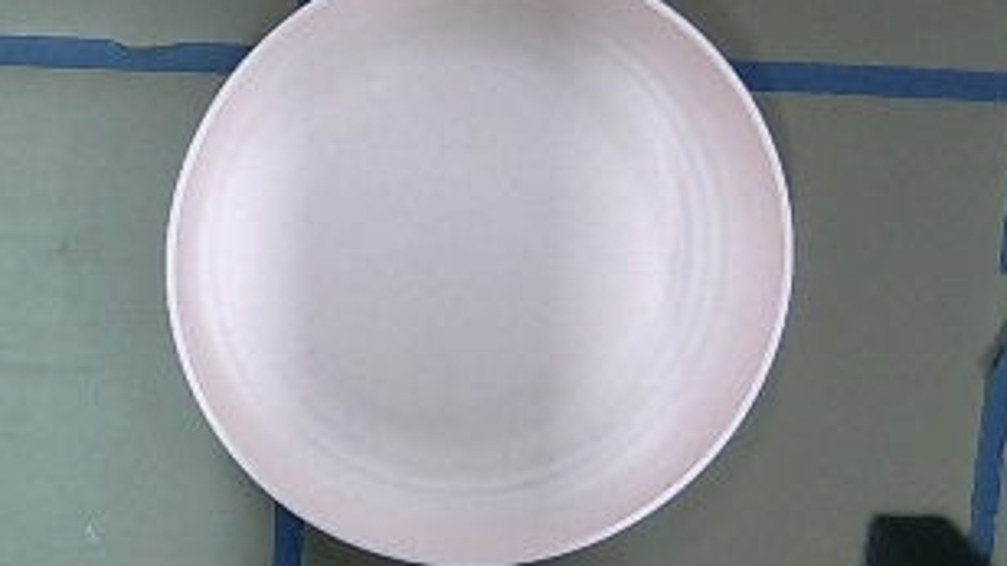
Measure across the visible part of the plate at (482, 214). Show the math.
Actual size: about 19.6 cm
Edge pixels: (168, 258), (789, 258)
Apparent size = 789 - 168 = 621 px
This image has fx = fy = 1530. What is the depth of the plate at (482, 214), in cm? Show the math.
Depth = focal length * actual size / apparent size = 1530 * 19.6 / 621 = 48.3 cm
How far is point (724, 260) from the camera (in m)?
0.49
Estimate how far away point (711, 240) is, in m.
0.50
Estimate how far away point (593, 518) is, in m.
0.50
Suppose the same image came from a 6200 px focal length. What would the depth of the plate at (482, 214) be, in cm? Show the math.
Depth = focal length * actual size / apparent size = 6200 * 19.6 / 621 = 195.7 cm
